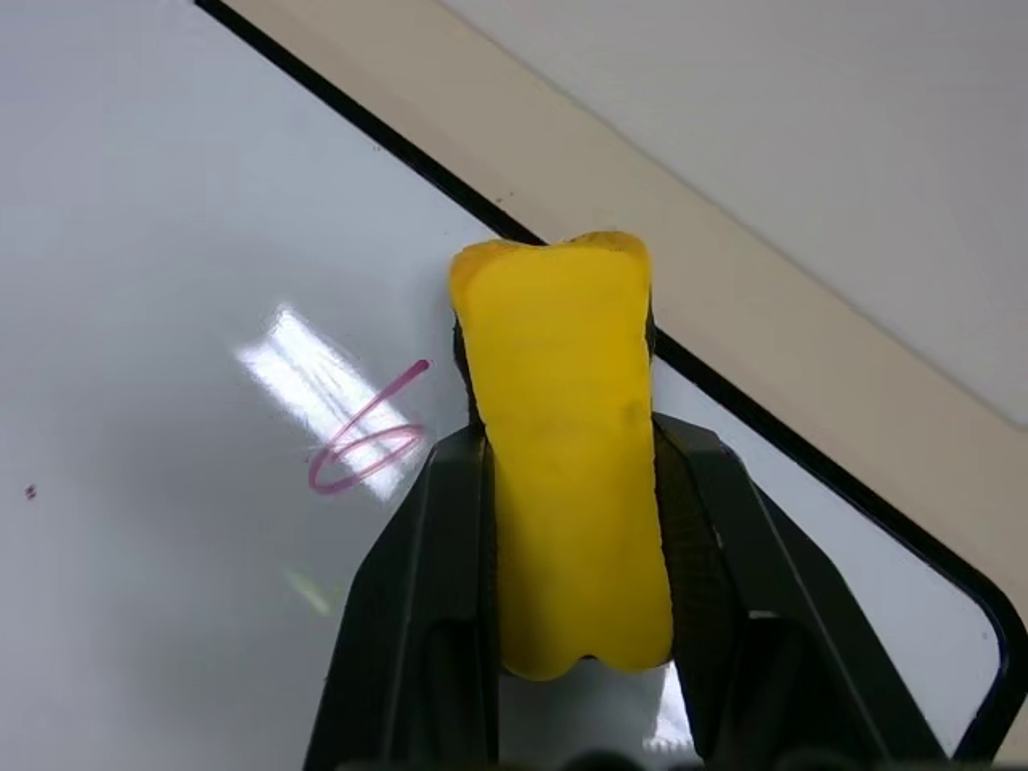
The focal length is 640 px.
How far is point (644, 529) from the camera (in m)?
0.087
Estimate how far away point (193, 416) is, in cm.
12.4
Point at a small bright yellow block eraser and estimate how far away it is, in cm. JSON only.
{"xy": [551, 317], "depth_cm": 9.1}
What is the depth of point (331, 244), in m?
0.130
